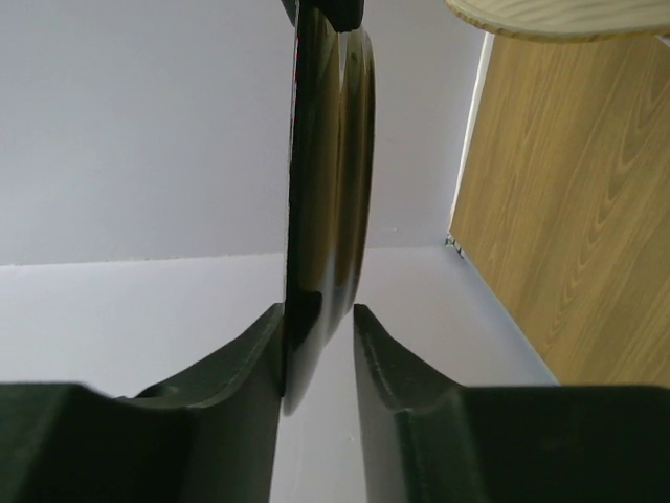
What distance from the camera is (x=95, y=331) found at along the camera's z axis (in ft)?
1.932

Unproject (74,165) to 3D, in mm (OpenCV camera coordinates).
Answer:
(-418, -145, 645)

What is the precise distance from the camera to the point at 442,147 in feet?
2.374

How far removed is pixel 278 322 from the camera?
118mm

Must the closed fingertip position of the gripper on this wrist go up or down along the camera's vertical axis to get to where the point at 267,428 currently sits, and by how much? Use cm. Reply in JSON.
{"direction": "down", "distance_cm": 2.2}

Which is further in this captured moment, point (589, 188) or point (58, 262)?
point (58, 262)

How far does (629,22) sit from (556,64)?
11.65 inches

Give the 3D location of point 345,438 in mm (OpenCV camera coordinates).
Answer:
(9, 207, 464)

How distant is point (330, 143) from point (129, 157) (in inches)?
25.34

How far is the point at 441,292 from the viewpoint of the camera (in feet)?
2.319

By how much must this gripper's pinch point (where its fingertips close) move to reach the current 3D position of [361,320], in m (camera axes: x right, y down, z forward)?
(0.013, 0.000, -0.030)

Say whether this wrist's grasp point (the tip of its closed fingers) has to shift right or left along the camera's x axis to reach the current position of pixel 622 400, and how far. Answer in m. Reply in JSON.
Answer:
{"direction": "right", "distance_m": 0.030}

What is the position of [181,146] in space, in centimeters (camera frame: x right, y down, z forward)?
(-25.2, -17.8, 65.8)

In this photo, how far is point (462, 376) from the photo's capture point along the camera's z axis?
55.1 cm

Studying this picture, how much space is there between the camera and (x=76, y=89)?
59.0 centimetres

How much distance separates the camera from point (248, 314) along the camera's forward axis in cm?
63.7

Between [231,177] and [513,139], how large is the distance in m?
0.445

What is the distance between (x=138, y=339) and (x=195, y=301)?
0.105 m

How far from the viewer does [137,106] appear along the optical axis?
61.5 centimetres

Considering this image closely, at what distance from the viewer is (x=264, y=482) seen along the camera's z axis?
93 millimetres

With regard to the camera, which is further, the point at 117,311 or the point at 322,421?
the point at 117,311

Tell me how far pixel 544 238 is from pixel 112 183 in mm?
656

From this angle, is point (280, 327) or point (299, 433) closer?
point (280, 327)

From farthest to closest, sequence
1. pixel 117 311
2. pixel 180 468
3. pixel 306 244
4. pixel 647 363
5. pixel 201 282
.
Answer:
pixel 201 282 > pixel 117 311 > pixel 647 363 > pixel 306 244 > pixel 180 468

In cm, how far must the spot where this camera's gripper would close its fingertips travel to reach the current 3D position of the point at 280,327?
3.4

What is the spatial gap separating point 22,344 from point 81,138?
31.2 centimetres

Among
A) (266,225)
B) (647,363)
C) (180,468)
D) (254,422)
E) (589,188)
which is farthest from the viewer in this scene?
(266,225)
